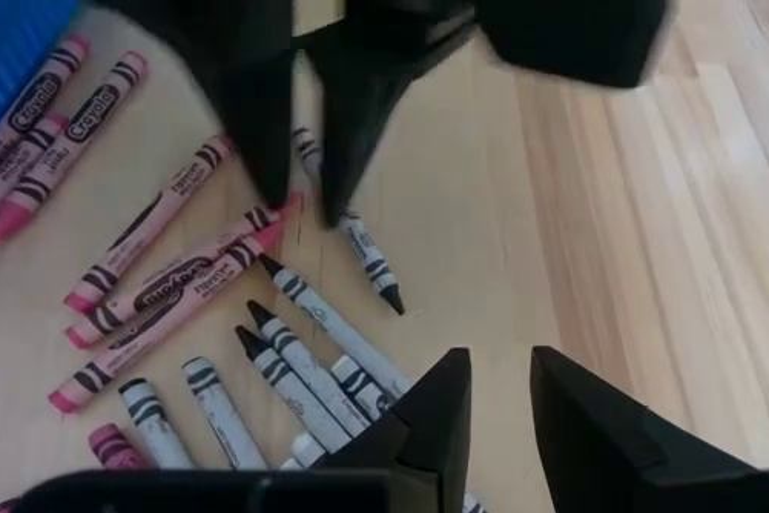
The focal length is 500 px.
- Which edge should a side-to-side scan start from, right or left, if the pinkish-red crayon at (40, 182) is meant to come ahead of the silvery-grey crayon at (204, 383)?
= left
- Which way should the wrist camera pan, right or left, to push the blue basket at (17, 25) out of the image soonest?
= right
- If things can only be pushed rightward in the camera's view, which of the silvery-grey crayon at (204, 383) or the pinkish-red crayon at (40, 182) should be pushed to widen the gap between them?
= the silvery-grey crayon
